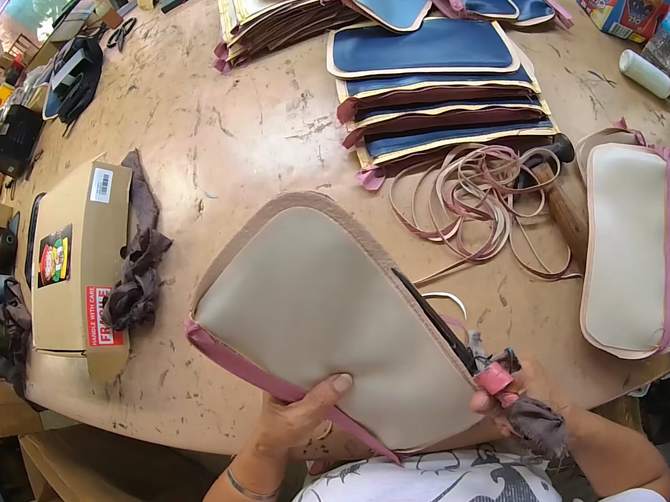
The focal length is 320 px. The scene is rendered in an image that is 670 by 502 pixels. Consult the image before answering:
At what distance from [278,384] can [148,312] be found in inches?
8.60

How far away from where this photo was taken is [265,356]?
193mm

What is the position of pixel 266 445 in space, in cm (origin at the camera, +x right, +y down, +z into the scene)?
(-5.8, 15.6, 21.4)

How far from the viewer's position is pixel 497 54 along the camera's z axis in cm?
27.9

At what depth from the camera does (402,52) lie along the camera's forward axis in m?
0.303

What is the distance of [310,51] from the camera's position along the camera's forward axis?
0.366 metres

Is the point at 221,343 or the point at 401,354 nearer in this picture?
the point at 221,343

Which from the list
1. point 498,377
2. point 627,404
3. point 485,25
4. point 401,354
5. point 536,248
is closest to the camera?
point 498,377

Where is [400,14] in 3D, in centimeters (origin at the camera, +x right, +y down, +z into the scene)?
(7.6, -30.4, 31.0)

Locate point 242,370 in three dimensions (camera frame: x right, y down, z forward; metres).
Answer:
(-0.061, 0.076, 0.186)

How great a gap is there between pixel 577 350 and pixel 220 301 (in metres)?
0.324

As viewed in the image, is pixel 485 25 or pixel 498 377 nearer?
pixel 498 377

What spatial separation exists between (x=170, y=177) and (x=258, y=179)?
0.463 feet

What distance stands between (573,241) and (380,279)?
0.689ft

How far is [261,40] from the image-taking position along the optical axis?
0.363 m

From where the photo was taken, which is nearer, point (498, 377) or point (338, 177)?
point (498, 377)

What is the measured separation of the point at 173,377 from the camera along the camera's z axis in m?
0.320

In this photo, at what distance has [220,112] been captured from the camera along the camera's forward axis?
1.245 ft

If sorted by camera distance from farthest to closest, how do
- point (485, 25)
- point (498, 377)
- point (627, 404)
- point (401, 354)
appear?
point (627, 404), point (485, 25), point (401, 354), point (498, 377)

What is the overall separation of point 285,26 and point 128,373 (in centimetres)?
52.1

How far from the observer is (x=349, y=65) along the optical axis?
12.30 inches

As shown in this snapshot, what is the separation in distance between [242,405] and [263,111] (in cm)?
34.6

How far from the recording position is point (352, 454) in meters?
0.262
